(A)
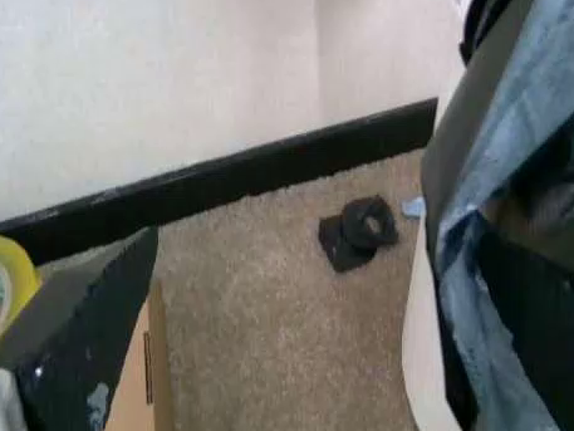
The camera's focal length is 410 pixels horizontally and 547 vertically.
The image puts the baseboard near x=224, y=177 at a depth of forty-six centimetres.
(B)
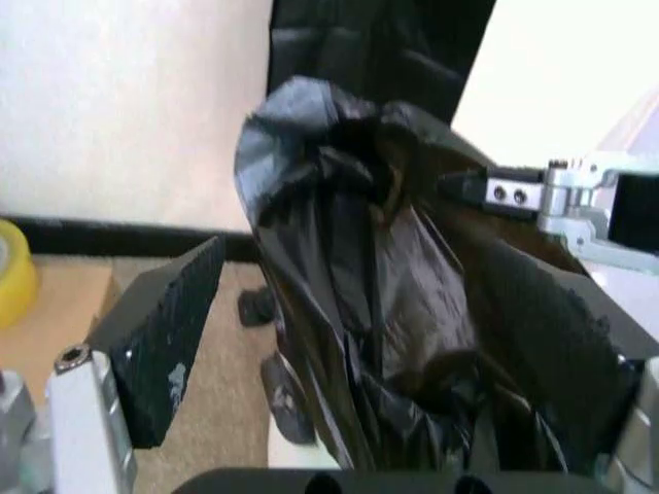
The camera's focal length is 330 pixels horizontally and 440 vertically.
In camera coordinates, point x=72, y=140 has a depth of forty-five centimetres.
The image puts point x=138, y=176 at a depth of fifty centimetres.
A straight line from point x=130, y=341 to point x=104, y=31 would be forty-six centimetres long.
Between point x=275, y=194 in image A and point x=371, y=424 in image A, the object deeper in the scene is point x=275, y=194 in image A.
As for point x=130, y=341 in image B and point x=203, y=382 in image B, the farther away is point x=203, y=382 in image B.
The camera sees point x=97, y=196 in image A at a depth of forty-three centimetres.
